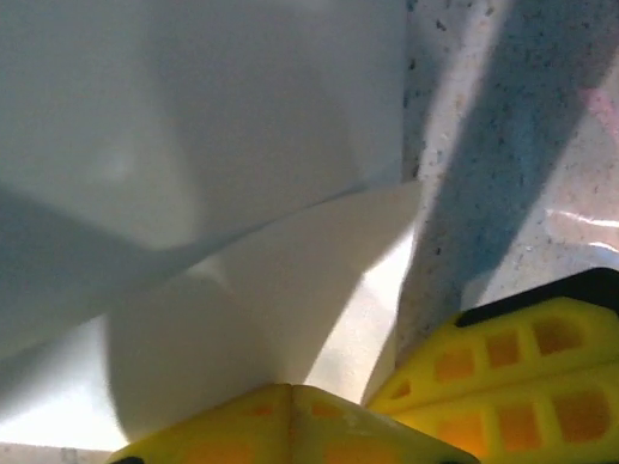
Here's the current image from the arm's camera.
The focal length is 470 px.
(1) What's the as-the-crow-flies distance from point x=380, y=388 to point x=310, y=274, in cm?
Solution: 4.7 cm
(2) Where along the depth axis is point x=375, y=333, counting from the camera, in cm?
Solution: 11.2 cm
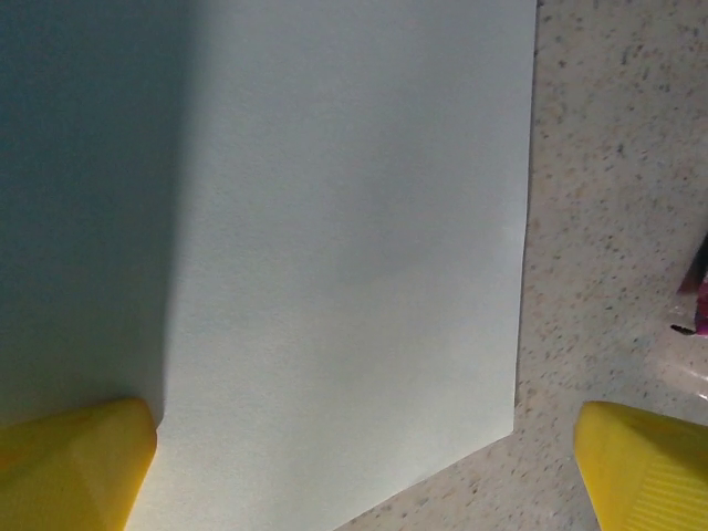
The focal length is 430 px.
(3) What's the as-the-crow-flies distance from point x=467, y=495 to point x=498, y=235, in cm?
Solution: 10.3 cm
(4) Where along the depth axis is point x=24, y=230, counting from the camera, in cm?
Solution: 7.4 cm
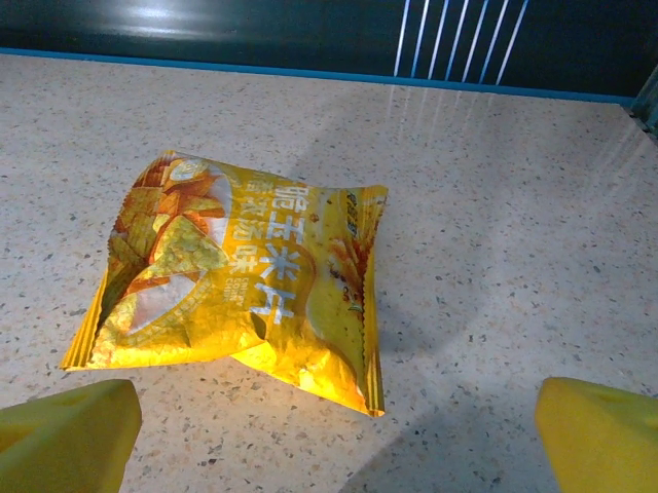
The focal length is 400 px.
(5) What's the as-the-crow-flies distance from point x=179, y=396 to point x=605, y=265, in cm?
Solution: 24.9 cm
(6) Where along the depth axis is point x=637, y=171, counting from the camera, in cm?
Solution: 31.9 cm
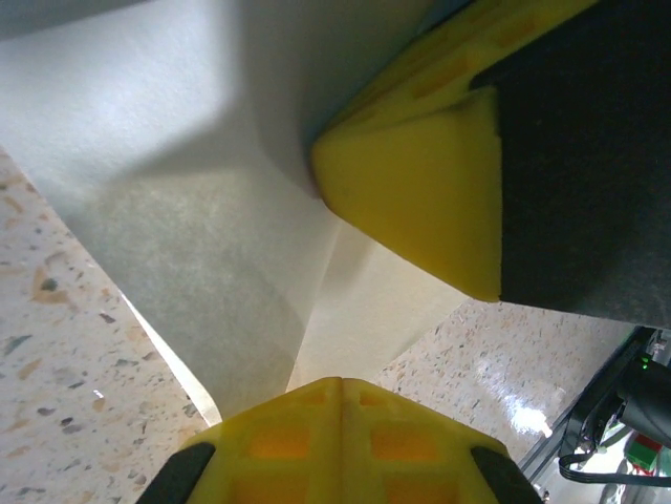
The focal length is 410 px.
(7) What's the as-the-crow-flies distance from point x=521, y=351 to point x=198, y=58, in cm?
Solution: 18.9 cm
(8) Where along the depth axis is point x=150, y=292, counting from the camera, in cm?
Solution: 6.9 cm
